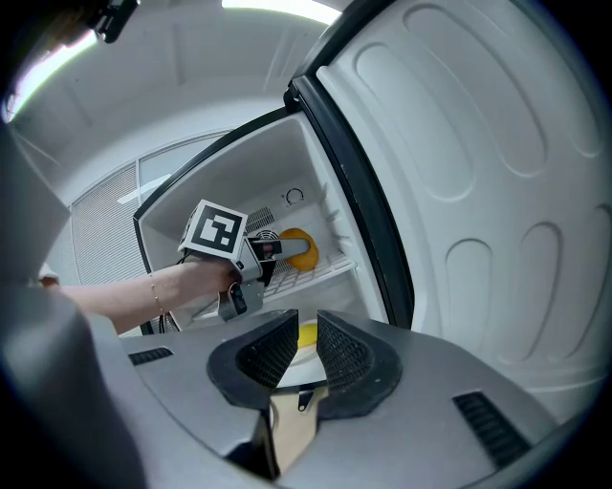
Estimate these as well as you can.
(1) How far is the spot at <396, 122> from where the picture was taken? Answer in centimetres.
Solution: 7.8 centimeters
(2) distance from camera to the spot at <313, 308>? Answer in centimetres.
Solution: 38.6 centimeters
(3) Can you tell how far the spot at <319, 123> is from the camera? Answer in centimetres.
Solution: 11.7 centimeters
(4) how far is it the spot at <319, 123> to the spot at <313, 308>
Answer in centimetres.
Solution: 40.4 centimeters
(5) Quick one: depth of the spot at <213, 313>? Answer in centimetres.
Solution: 23.6 centimeters
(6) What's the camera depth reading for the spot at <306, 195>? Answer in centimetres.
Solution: 36.0 centimeters
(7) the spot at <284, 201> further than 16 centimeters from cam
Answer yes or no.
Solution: yes
